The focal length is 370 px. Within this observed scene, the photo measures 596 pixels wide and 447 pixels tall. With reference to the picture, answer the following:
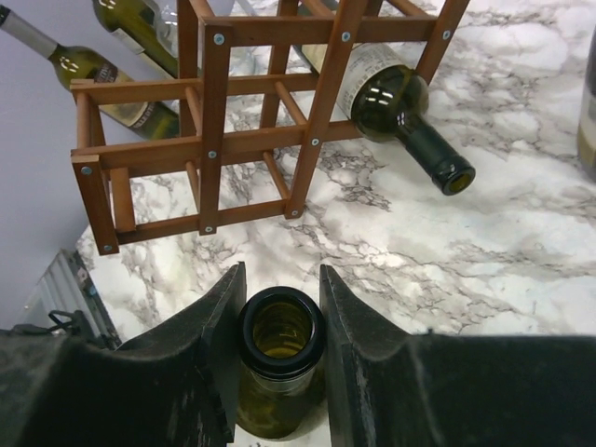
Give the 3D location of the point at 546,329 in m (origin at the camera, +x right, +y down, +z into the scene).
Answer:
(0.193, 0.081, 0.284)

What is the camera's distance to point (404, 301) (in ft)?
1.151

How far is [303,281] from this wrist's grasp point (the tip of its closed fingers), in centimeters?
27.5

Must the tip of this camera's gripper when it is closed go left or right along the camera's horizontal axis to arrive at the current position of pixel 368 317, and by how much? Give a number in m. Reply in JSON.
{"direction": "right", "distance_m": 0.023}

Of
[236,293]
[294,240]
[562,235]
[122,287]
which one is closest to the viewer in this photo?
[236,293]

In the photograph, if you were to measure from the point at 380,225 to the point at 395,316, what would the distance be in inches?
3.83

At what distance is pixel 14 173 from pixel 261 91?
1.704 ft

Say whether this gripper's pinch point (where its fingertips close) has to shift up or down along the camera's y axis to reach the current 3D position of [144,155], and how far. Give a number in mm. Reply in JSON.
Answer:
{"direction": "up", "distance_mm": 82}

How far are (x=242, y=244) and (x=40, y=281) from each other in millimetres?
558

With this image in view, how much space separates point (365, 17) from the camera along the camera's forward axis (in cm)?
30.6

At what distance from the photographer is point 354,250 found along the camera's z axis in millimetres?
400

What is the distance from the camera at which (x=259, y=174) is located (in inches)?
20.69

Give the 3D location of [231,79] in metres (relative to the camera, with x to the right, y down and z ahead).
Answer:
(-0.078, -0.165, 0.410)

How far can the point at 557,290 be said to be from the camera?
11.38 inches

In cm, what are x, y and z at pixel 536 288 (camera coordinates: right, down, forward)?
(19.4, 5.1, 29.7)

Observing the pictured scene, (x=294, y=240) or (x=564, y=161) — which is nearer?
(x=564, y=161)

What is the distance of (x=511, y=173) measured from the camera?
0.340 meters

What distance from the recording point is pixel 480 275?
32.3 cm

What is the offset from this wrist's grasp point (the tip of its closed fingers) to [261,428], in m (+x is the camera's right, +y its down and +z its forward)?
(-0.013, 0.077, 0.024)

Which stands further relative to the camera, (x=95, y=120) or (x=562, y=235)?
(x=95, y=120)

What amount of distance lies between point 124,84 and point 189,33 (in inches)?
3.36

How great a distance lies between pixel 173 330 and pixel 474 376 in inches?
2.78

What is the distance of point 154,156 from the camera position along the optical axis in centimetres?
32.4

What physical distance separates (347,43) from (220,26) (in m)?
0.106

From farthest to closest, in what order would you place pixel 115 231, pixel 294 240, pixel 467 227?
pixel 294 240 → pixel 115 231 → pixel 467 227

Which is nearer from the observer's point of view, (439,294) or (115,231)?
(439,294)

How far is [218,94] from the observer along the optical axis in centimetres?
29.3
